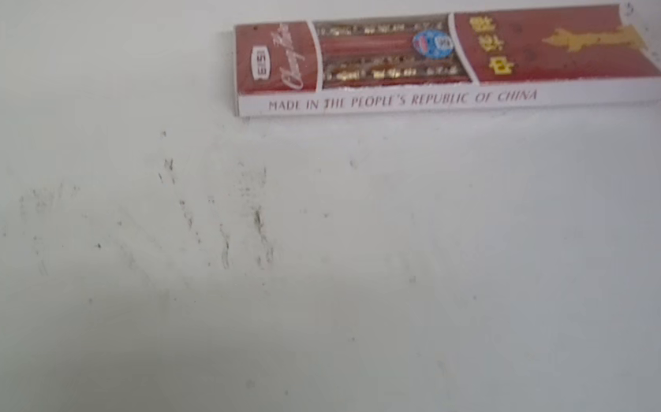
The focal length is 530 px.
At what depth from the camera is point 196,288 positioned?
0.21m

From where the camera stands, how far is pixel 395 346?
0.21m

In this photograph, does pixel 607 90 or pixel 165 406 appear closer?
pixel 165 406

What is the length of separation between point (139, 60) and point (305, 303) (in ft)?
0.52

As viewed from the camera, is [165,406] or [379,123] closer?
[165,406]

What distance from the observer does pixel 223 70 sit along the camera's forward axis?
0.896ft

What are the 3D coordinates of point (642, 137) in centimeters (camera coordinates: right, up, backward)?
(13.0, 3.0, -27.0)

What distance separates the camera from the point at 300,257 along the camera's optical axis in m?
0.22

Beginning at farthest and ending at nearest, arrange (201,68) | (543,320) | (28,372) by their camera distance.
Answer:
(201,68) > (543,320) > (28,372)

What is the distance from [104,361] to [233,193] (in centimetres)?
8.5

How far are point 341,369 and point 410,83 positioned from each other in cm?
12.4

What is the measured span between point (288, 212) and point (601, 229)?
4.79 inches

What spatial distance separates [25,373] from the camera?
0.18 m

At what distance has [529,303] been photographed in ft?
0.73

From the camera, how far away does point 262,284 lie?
21.2 cm

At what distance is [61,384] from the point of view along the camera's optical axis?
18.2cm

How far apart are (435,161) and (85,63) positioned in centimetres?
18.7

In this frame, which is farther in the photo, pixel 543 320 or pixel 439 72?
pixel 439 72

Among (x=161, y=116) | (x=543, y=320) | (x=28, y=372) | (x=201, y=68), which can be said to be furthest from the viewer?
(x=201, y=68)

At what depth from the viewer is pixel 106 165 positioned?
23.3cm

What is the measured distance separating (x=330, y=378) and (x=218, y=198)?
84mm

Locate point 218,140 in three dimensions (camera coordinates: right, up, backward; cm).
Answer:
(-5.4, 2.9, -24.7)

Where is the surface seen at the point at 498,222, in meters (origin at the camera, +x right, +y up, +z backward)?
(0.064, -0.005, -0.239)
